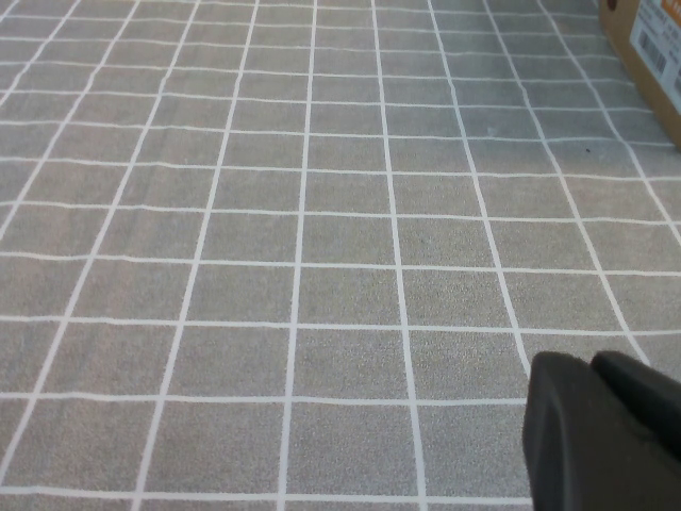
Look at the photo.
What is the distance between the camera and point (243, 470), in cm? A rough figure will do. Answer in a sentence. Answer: The camera is separated from point (243, 470) by 23 cm.
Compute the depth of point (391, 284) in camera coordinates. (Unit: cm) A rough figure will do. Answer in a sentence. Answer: Relative to the camera, point (391, 284) sits at a depth of 30 cm.
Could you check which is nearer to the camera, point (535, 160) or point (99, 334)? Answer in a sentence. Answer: Between point (99, 334) and point (535, 160), the nearer to the camera turns out to be point (99, 334).
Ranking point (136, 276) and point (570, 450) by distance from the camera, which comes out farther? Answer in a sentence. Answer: Comparing point (570, 450) and point (136, 276), the more distant object is point (136, 276).
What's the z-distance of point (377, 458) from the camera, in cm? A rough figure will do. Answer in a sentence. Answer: The estimated depth of point (377, 458) from the camera is 23 cm.
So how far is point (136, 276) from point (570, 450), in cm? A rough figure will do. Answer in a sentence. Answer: In the real scene, point (136, 276) and point (570, 450) are separated by 25 cm, point to point.
